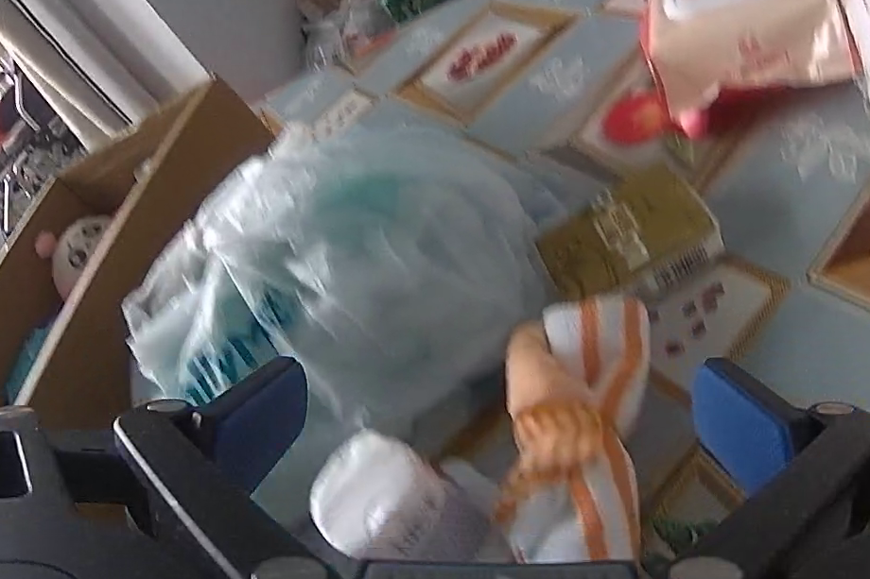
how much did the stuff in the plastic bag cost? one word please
unknown
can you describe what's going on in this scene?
a gripper with blue pads is over a surface covered in a light blue patterned cloth. in front of it are a translucent plastic bag, a gold box, a white-capped container and an orange-and-white striped item with something tan on it. there's an open cardboard box on the left and a pinkish package at the top right.
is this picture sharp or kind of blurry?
it's kind of blurry, with soft edges and smeared details on most of the objects.
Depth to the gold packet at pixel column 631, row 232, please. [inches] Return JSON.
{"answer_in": 12.5}
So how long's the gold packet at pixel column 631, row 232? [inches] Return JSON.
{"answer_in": 3.1}
